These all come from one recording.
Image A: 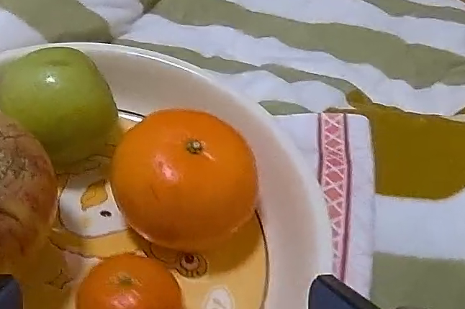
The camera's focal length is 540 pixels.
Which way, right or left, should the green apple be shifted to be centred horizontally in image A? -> right
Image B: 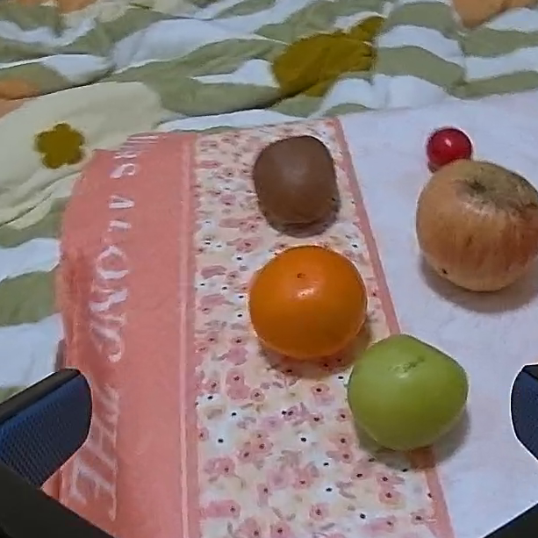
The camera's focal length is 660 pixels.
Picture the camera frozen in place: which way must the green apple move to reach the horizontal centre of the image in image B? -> left
